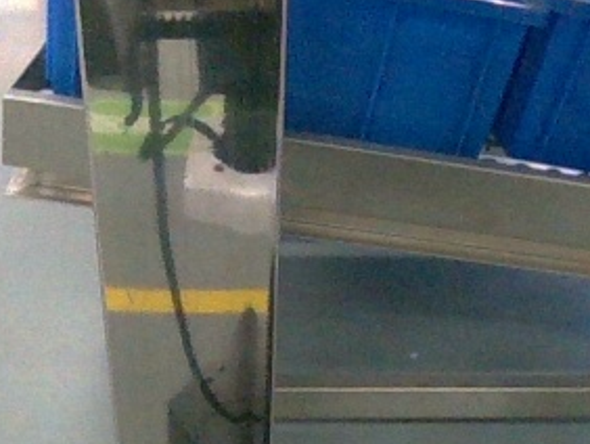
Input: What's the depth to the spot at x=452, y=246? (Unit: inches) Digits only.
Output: 34.7
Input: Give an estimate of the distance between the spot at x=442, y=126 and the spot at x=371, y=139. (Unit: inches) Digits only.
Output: 2.9
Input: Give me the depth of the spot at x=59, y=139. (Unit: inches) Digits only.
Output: 31.4
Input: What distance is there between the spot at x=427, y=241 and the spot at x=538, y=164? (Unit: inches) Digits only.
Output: 5.7
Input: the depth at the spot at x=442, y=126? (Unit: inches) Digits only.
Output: 34.3
